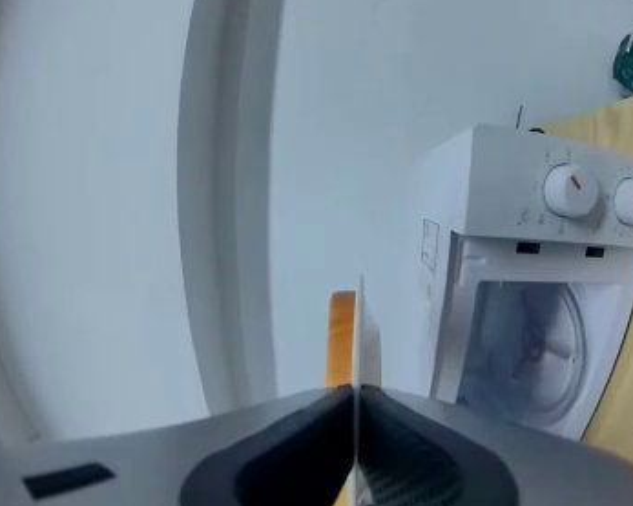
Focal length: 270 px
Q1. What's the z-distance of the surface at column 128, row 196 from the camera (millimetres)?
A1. Maybe 653mm.

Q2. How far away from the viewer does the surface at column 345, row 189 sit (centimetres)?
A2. The camera is 68.7cm from the surface at column 345, row 189.

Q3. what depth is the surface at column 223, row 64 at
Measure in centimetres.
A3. 68.7cm.

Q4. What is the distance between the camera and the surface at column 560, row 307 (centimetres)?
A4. I'd estimate 28.4cm.

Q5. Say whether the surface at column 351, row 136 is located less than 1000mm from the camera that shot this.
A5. Yes

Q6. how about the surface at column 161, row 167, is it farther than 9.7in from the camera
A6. Yes

